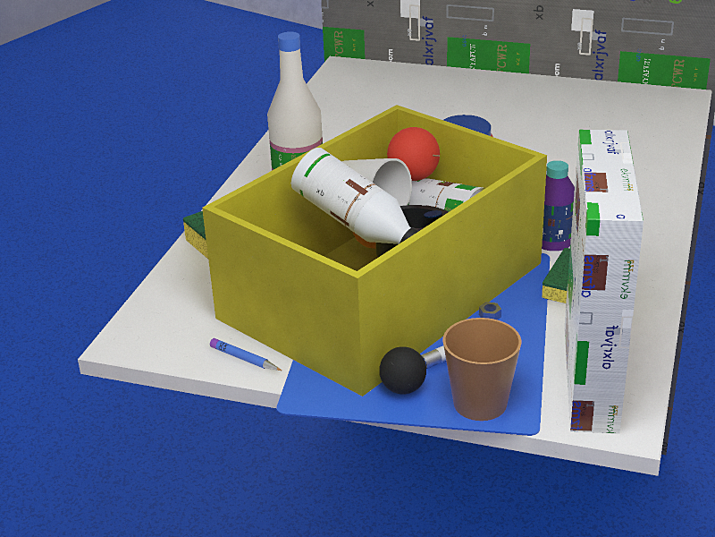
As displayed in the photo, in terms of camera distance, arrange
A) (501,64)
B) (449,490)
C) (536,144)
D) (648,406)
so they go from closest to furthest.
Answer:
(648,406)
(536,144)
(501,64)
(449,490)

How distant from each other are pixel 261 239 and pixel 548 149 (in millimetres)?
702

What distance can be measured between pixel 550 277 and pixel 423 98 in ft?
2.168

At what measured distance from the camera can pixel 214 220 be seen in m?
1.465

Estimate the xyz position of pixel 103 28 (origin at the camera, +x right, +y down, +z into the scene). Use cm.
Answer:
(-105.9, -99.9, 489.1)

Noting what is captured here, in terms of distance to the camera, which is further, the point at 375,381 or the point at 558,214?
the point at 558,214

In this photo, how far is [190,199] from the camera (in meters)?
3.633

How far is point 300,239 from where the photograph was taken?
162.6cm

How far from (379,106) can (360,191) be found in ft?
2.233

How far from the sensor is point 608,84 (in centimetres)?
215.5

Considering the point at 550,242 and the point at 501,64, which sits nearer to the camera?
the point at 550,242

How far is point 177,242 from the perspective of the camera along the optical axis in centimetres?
173.5

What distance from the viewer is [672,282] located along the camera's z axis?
5.257ft

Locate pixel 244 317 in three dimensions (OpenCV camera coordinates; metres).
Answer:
(-0.146, 0.063, 1.514)

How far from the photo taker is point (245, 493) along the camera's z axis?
2528mm

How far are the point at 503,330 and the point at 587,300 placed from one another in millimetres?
148

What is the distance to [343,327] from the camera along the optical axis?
4.525 feet
